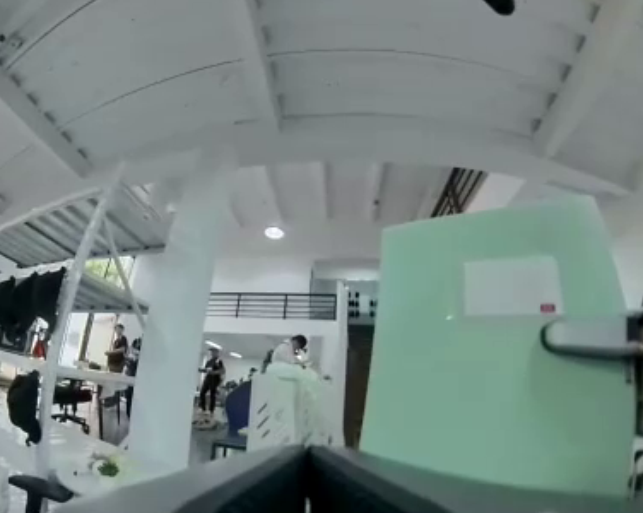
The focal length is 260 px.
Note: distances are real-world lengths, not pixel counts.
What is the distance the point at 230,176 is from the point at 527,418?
6.315 feet

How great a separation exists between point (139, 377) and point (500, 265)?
141.8 centimetres

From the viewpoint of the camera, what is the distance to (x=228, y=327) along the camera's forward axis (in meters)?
6.588

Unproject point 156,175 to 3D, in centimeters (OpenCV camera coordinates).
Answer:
(-133.7, -73.3, 193.3)

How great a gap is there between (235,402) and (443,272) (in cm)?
179.8

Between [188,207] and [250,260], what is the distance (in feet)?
21.560

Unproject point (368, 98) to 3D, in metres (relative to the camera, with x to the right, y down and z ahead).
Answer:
(0.329, -1.104, 1.735)

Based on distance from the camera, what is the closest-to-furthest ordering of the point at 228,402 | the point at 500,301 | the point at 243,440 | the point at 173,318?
the point at 500,301 < the point at 173,318 < the point at 243,440 < the point at 228,402

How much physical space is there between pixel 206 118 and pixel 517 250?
7.226 feet

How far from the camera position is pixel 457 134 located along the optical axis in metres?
1.768

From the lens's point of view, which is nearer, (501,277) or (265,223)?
(501,277)

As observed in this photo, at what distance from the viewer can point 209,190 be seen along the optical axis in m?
1.545

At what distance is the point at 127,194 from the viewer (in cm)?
110.6

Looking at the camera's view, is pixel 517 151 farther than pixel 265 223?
No

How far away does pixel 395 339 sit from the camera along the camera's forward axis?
0.798 feet

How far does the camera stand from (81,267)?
31.42 inches

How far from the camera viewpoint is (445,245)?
26.1cm

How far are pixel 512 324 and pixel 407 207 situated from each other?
7.746 metres

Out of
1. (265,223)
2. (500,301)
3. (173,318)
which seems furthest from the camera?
(265,223)

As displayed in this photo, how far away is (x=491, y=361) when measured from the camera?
18.6 cm

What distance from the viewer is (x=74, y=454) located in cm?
57.9

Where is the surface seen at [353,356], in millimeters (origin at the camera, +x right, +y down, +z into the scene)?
(379, 1131, 2790)

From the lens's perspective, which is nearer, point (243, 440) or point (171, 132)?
point (243, 440)
